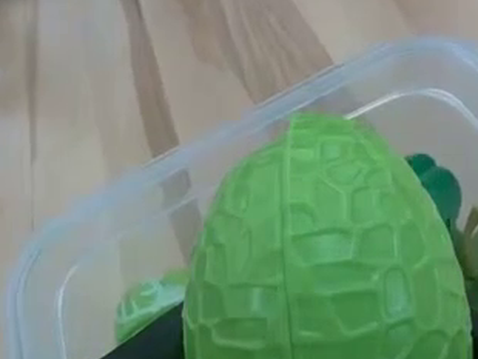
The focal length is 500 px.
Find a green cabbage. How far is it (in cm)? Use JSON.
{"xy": [329, 310], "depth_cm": 6.6}
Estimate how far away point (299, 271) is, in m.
0.07
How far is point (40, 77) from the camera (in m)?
0.32
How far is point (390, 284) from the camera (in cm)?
6.8
